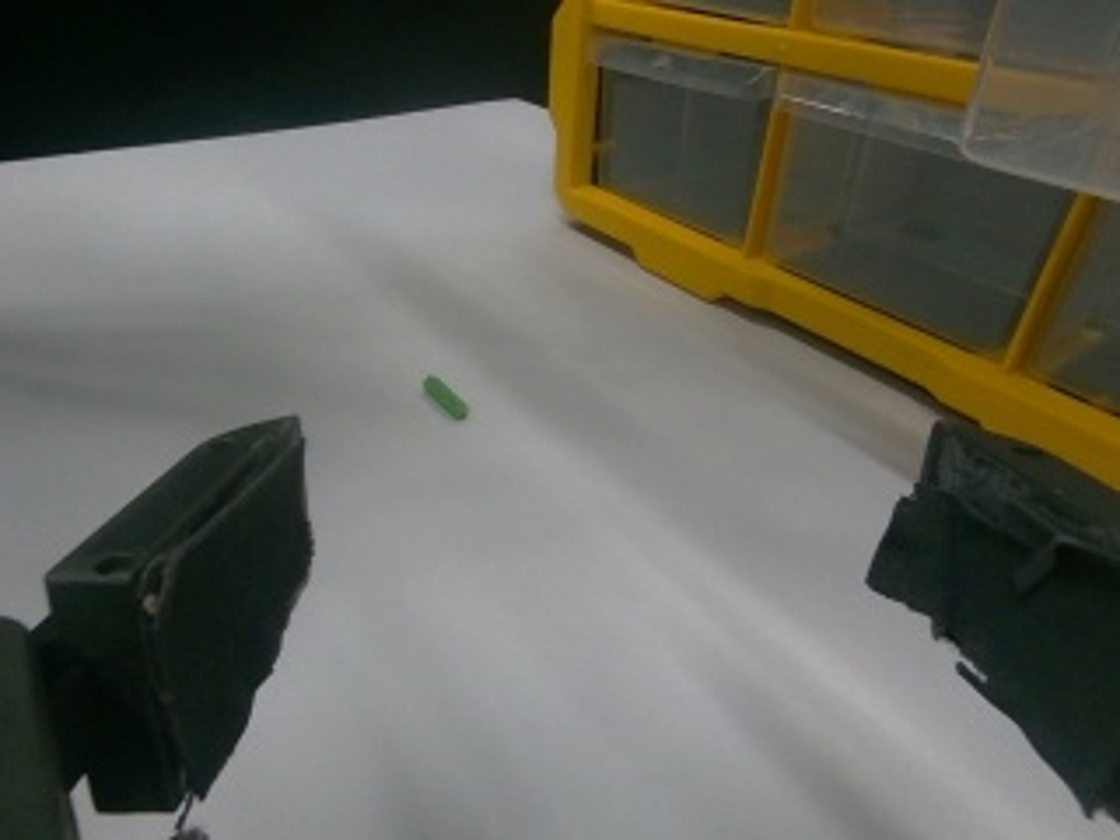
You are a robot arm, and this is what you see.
**Question:** Is the 30 cm finger gap too small to fit the organiser seen at 911,229?
**Answer:** no

**Question:** For the organiser seen at 911,229 to reach the location of the organizer seen at 761,162, what distances along the camera's left/right, up/down and forward/back are needed? (Unit: cm)
**Answer:** 4.5 cm left, then 3.9 cm up, then 4.2 cm forward

